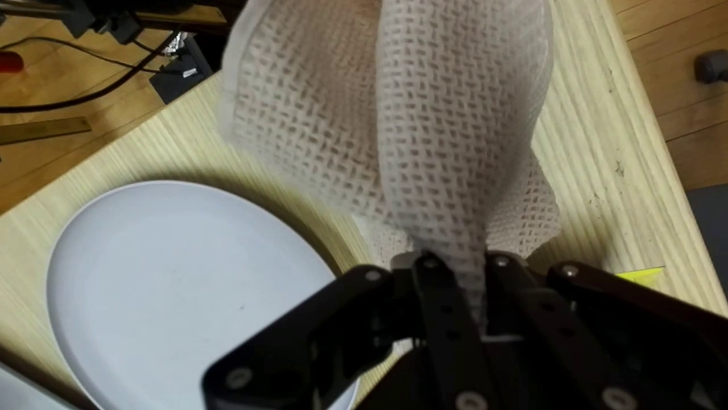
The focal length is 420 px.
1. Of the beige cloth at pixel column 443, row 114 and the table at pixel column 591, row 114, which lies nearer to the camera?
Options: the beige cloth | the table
the beige cloth
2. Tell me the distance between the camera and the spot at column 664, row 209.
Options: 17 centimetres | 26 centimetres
26 centimetres
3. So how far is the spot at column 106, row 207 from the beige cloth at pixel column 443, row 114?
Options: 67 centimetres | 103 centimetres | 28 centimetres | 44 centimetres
28 centimetres
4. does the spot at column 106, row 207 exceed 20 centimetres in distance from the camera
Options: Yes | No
Yes
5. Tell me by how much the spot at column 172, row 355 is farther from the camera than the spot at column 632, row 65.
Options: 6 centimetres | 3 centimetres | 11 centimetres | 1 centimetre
11 centimetres
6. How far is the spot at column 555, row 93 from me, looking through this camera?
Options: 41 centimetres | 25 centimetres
25 centimetres
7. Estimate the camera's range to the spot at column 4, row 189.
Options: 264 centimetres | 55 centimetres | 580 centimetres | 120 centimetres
120 centimetres
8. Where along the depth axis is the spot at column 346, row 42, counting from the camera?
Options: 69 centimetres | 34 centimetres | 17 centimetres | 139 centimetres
17 centimetres
